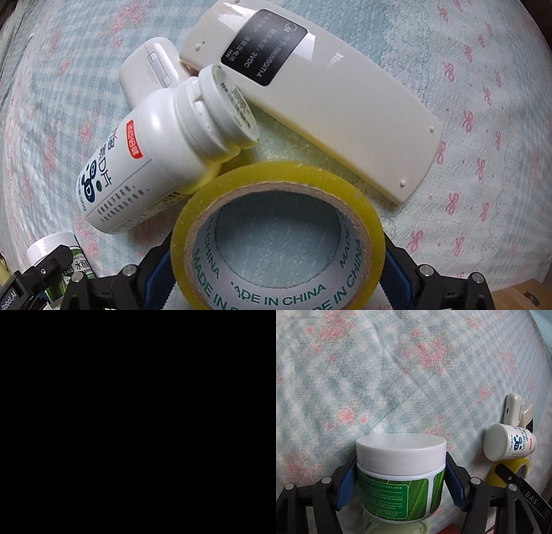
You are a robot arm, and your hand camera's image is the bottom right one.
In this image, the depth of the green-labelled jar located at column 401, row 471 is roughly 7.1 cm.
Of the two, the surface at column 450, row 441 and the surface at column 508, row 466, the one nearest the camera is the surface at column 450, row 441.
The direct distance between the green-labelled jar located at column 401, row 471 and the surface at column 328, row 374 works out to 9.3 cm.
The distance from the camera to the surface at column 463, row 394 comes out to 13.6 cm.
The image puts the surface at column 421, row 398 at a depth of 12.0 cm.
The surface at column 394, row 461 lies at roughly 7.0 cm from the camera.
